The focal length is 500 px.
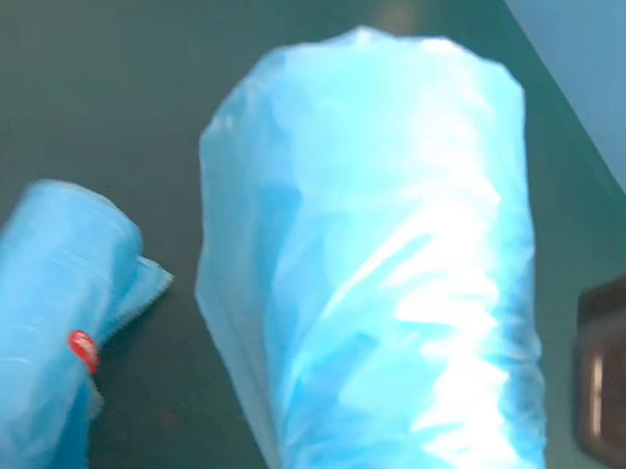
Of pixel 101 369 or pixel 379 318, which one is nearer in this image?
pixel 379 318

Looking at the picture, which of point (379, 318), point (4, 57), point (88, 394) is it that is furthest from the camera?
point (4, 57)

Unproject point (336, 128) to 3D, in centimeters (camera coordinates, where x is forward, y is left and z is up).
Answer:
(6.9, -0.4, 1.3)

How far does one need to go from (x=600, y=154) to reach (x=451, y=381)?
0.502 m

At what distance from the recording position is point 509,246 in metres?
0.067

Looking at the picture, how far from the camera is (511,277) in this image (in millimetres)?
66

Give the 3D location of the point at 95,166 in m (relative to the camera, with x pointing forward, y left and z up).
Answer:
(0.296, 0.104, 0.028)

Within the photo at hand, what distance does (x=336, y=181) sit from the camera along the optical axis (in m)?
0.067

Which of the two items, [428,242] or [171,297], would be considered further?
[171,297]

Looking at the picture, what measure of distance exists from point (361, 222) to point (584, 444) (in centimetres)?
3.9

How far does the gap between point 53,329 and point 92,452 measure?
53 millimetres

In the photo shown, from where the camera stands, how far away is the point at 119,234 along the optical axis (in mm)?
239

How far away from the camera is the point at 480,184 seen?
68 millimetres

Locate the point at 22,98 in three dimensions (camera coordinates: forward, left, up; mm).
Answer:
(305, 136, 59)

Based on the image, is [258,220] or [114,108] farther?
[114,108]

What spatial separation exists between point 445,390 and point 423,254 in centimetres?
1.7

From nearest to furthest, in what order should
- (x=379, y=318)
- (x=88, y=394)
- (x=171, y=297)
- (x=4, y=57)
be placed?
1. (x=379, y=318)
2. (x=88, y=394)
3. (x=171, y=297)
4. (x=4, y=57)

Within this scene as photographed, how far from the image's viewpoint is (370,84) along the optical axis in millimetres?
70

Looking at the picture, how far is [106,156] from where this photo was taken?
0.301m

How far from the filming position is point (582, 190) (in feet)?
1.417

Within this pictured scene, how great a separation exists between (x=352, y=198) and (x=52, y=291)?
185mm

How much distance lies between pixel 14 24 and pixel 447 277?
32.6cm

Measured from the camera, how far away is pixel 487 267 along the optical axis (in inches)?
2.54
